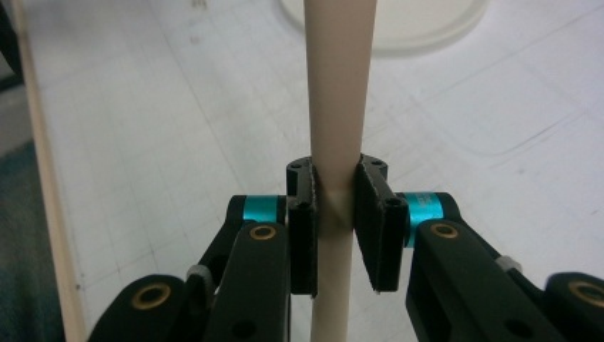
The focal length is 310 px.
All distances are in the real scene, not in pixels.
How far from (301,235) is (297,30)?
10.32 inches

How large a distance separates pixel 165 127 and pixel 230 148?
60mm

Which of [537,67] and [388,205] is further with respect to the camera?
[537,67]

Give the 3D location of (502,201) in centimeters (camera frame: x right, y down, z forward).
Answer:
(13.4, 2.1, 20.6)

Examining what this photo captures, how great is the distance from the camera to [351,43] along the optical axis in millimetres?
67

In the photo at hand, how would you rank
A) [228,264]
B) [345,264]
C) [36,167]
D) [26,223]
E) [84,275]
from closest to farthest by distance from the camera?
[228,264] < [345,264] < [84,275] < [26,223] < [36,167]

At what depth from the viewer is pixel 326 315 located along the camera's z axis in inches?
5.22

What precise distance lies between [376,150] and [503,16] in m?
0.192

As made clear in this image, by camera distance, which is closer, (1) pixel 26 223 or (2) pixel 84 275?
(2) pixel 84 275

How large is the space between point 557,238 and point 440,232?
0.182 metres

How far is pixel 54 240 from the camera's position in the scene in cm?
21.5

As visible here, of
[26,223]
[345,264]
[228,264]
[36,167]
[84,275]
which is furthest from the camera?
[36,167]

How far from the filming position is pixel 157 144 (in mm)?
244

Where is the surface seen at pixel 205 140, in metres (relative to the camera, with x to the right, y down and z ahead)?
(-0.075, -0.024, 0.243)

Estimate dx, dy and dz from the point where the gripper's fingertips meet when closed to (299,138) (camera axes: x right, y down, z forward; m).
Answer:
(-0.010, -0.031, 0.126)

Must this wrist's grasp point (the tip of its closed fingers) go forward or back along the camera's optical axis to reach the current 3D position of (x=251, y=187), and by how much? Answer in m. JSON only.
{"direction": "forward", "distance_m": 0.110}

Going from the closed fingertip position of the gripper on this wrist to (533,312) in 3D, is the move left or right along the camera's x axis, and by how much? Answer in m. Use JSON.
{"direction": "right", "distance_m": 0.026}

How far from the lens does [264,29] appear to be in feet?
0.973

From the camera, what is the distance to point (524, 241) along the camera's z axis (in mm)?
193

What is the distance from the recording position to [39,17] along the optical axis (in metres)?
0.332

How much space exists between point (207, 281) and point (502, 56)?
302mm

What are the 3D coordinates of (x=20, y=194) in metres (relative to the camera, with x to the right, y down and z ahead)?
(-0.215, 0.018, 0.236)

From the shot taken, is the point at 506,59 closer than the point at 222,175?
No

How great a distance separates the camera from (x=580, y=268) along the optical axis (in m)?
0.184

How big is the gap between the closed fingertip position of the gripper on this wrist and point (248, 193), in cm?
11.8

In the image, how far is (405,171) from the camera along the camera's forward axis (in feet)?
0.721

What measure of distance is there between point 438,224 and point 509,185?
0.179 metres
